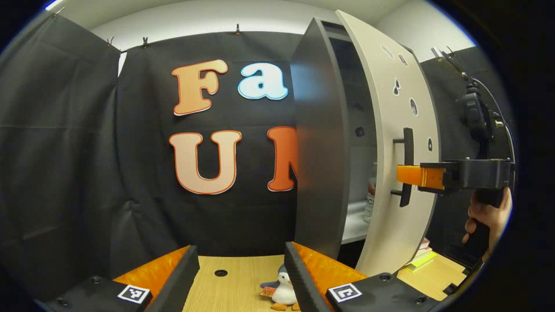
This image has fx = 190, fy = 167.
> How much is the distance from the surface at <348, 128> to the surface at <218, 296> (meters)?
0.716 m
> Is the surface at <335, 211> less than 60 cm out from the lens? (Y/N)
Y
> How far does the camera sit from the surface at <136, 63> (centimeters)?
67.2 cm
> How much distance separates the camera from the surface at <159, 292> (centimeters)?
5.7 cm
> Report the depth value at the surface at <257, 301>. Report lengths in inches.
17.5 in
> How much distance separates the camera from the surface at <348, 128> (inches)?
13.9 in
